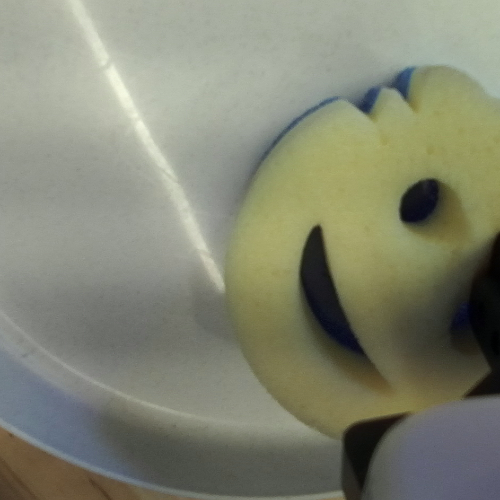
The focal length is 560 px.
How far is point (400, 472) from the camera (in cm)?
7.1
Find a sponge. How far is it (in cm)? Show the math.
Location: (376, 236)
Edge pixels: (281, 405), (490, 96)
Size in pixels = √((490 − 281)² + (405 − 96)²) = 373 px
True size ≈ 10.2 cm
Depth = focal length × true size / size in pixels = 560 × 10.2 / 373 = 15.3 cm
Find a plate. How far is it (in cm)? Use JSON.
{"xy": [37, 170], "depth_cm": 17.4}
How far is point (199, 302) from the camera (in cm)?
19.5
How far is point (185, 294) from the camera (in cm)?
19.4
